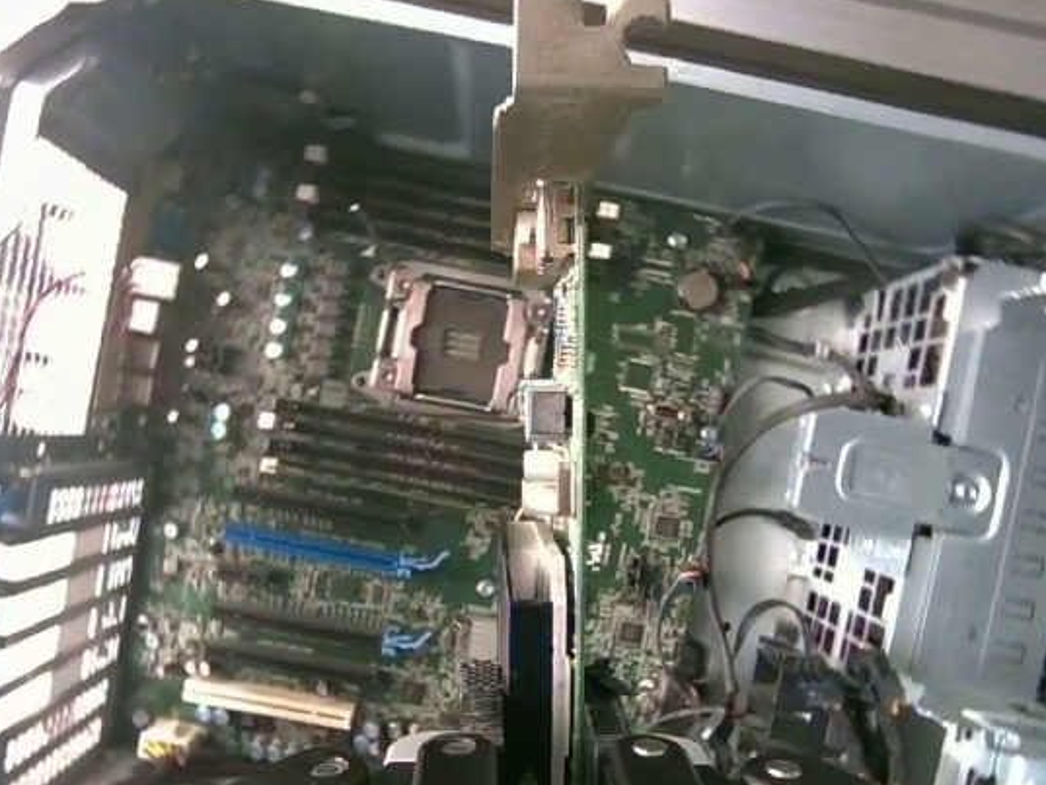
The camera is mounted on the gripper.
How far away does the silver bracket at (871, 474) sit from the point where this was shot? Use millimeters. That's 320 millimeters.
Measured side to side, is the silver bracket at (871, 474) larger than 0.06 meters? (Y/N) N
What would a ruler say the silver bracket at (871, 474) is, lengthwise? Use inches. I make the silver bracket at (871, 474) about 3.4 inches.
